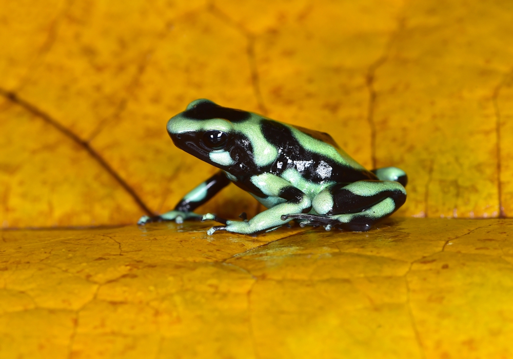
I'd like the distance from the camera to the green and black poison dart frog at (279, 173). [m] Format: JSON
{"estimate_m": 0.102}

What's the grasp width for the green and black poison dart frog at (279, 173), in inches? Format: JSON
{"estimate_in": 0.6}

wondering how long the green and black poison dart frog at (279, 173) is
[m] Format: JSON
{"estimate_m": 0.030}

